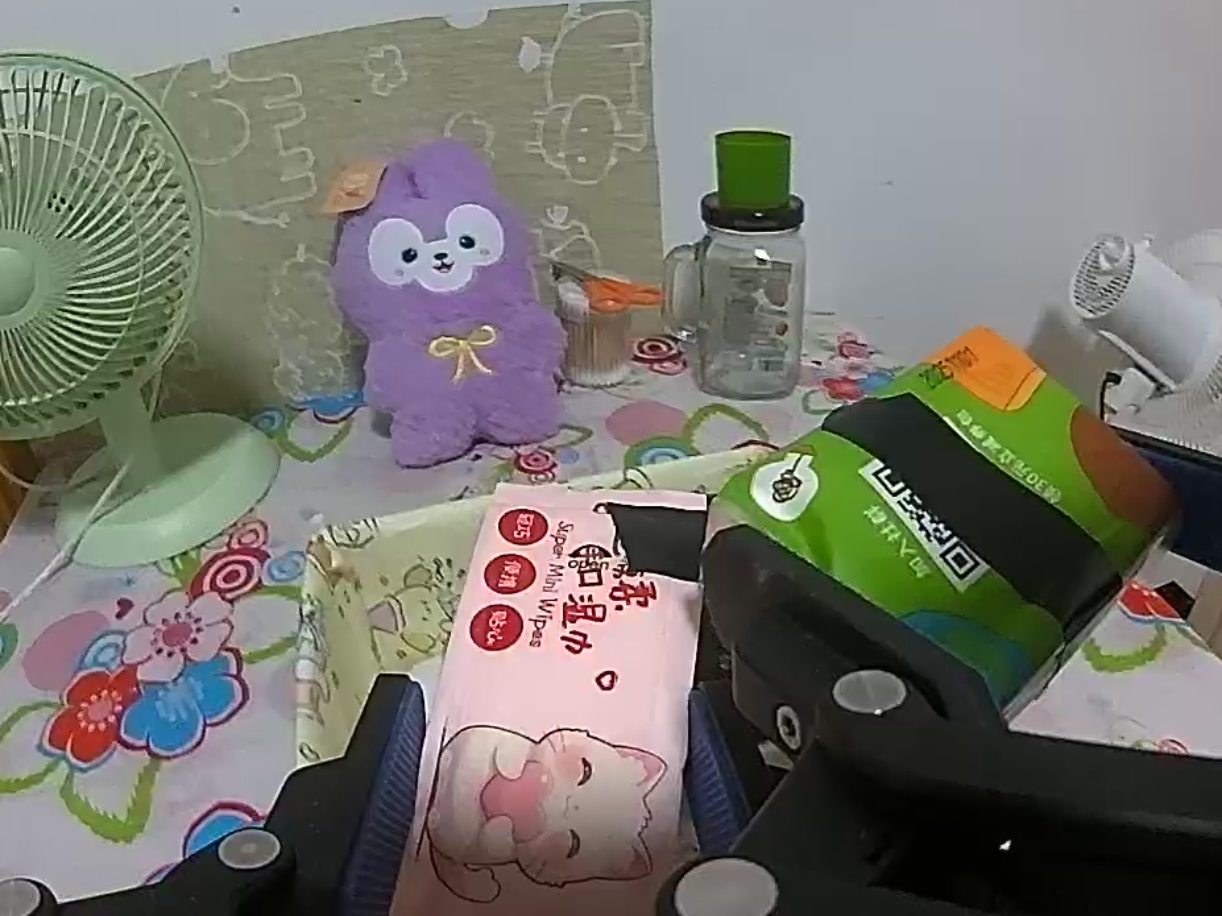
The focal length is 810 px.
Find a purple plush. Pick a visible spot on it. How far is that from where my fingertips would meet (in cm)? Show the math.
Where the fingertips would meet: at (544, 699), depth ≈ 13.1 cm
Purple plush: at (430, 270), depth ≈ 51.4 cm
Ahead = object depth - fingertip depth = 51.4 - 13.1 = 38.3 cm
Right of the fingertips ≈ -7.5 cm
Down from the fingertips ≈ -17.7 cm
Distance = √(ahead² + right² + down²) = √(38.3² + (-7.5)² + (-17.7)²) = 42.9 cm
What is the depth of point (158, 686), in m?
0.388
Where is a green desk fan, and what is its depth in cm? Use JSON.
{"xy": [20, 235], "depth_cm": 32.0}
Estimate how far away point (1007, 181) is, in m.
0.675
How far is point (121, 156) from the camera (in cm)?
33.8
